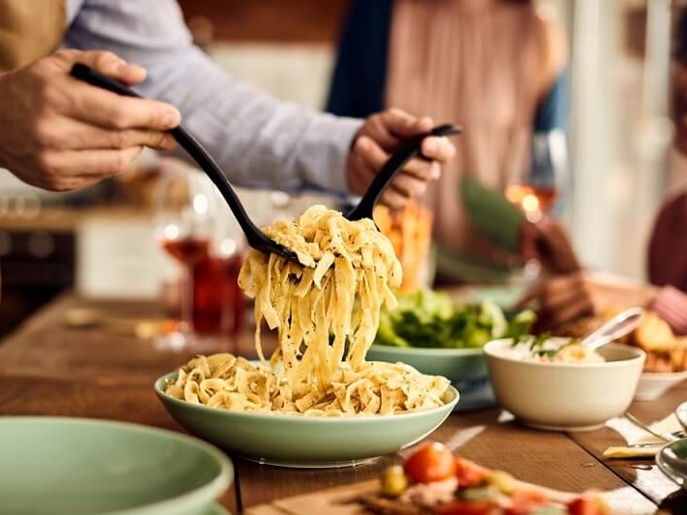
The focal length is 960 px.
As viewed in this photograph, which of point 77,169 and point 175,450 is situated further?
point 77,169

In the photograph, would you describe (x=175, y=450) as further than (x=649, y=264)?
No

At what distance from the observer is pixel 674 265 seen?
2.25 m

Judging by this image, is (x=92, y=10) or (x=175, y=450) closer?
(x=175, y=450)

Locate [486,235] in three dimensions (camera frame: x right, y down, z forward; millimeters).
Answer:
(411, -64, 2751)

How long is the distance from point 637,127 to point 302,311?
13.9 feet

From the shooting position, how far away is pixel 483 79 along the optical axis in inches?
134

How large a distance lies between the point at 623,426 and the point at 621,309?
0.44m

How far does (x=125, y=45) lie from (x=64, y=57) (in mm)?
719

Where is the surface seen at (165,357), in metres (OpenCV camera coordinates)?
(-0.32, 0.18, 1.73)

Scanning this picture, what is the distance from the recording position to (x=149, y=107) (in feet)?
3.41

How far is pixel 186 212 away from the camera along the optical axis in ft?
6.40

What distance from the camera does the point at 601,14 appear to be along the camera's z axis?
520 cm

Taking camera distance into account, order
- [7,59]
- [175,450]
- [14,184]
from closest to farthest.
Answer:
[175,450]
[7,59]
[14,184]

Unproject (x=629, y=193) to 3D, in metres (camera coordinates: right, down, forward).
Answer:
(1.51, -0.34, 5.05)

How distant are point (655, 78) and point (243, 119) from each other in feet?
11.6

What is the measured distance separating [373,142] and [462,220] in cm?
173

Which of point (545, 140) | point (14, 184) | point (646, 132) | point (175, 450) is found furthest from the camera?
point (14, 184)

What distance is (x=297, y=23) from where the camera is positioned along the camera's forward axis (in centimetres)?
565

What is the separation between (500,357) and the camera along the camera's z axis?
1170 millimetres

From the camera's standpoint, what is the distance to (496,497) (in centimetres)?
74

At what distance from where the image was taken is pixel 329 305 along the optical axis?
41.9 inches

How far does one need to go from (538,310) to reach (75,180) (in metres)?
0.88
